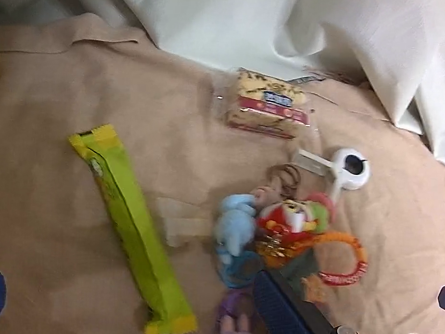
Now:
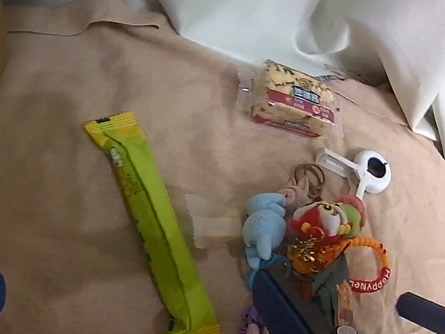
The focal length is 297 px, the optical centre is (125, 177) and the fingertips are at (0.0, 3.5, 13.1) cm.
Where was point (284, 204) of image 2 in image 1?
[254, 204]
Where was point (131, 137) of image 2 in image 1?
[111, 148]
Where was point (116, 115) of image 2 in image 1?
[97, 128]
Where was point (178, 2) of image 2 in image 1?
[154, 17]
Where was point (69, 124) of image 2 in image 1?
[55, 137]
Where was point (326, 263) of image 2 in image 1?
[294, 258]
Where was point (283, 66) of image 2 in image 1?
[255, 73]
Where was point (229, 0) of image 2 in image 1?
[205, 11]
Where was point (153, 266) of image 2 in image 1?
[132, 263]
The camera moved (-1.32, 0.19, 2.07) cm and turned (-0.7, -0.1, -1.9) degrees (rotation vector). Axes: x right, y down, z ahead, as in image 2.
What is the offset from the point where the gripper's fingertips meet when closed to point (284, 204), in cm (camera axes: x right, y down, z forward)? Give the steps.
Same point in image 1: (254, 204)
Lens distortion: too large to triangulate
Depth: about 17.3 cm
Right of the camera: about 10.3 cm
Down from the camera: about 1.7 cm
From the fingertips = (right, down, depth) - fingertips = (10.3, 1.7, 17.3) - (0.0, 3.5, 13.1) = (10.3, -1.8, 4.2) cm
If I closed now, would that point be between the fingertips? no
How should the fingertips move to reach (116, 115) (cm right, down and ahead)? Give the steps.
Same point in image 1: (97, 128)
Lens distortion: small
Corrected for the turn = (97, 128) rotated by (0.7, 0.1, 1.9) degrees = (99, 123)
Parallax in x = 99 - 116 = -17 px
Pixels from centre = 99 - 125 = -26 px
Depth = (focal length * move right - pixels from centre * move ahead) / parallax = (297 * (-1.32) - (-26) * 2.07) / (-17) = (-392.04 - (-53.82)) / (-17) = -338.22 / (-17) = 19.9 cm
Right of the camera = (x - centre x) * depth / focal length = (116 - 125) * 19.9 / 297 = -0.6 cm
Down from the camera = (y - centre y) * depth / focal length = (115 - 177) * 19.9 / 297 = -4.2 cm
From the fingertips = (right, down, depth) - fingertips = (-0.6, -4.2, 19.9) - (0.0, 3.5, 13.1) = (-0.6, -7.7, 6.8) cm
If I closed now, would that point be between the fingertips? no
